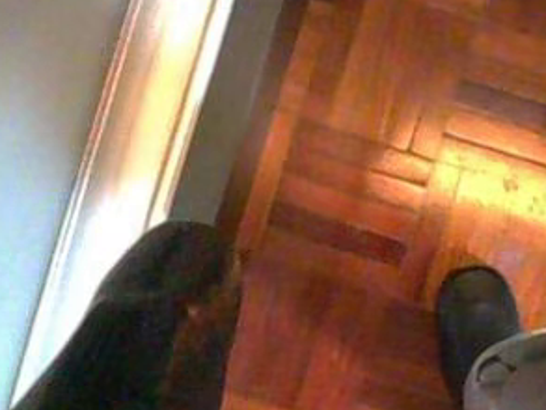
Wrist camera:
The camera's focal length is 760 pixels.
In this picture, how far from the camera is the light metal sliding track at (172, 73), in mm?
579 mm
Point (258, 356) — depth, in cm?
66.6 cm
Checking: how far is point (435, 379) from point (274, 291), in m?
0.157 m
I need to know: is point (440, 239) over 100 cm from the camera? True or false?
false
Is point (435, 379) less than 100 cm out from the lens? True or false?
true
